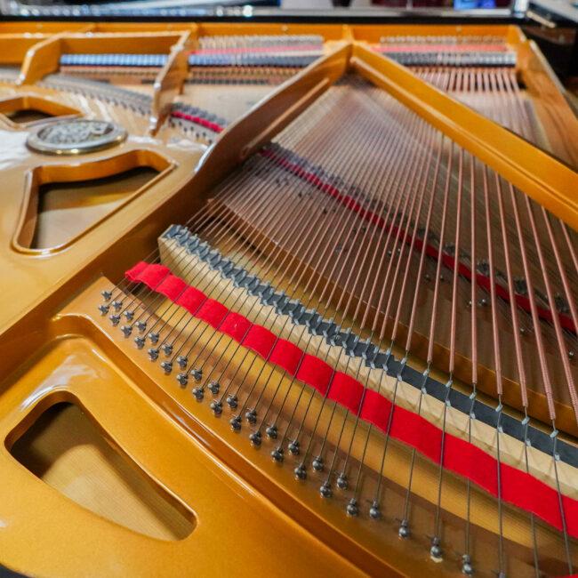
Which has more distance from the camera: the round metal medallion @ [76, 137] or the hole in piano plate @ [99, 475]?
round metal medallion
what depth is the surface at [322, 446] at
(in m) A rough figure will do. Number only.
0.67
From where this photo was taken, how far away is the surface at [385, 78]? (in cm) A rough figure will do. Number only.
109
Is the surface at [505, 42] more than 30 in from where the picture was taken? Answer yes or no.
yes
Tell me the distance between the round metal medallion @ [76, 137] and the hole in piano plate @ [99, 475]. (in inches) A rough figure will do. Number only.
18
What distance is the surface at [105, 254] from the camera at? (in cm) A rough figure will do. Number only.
78
